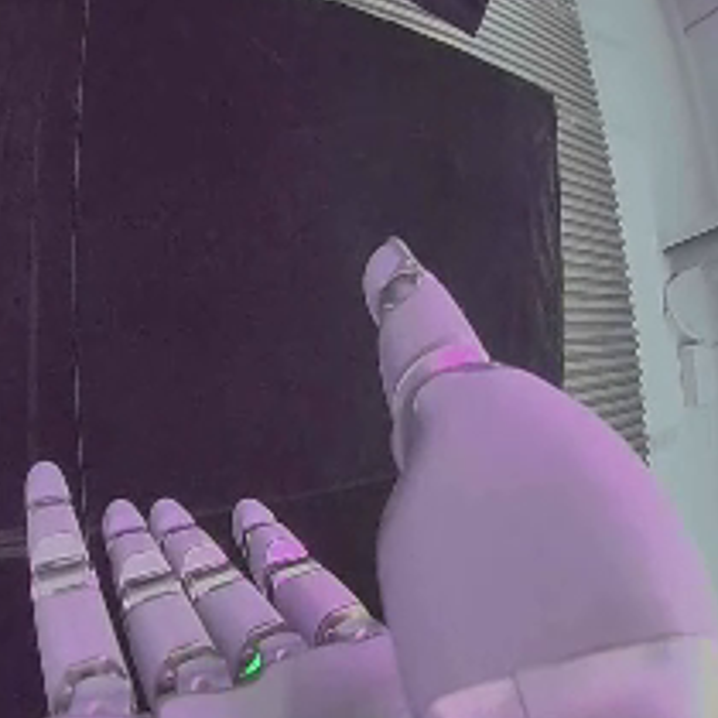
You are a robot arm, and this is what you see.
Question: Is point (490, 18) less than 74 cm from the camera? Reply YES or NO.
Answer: NO.

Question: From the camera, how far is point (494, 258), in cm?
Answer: Approximately 108.8 cm.

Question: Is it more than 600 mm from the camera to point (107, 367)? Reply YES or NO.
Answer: YES.

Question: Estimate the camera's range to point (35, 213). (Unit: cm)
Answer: Approximately 67.8 cm.

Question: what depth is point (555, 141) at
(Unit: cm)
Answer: Approximately 124.5 cm.

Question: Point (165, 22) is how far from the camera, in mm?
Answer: Approximately 768 mm.

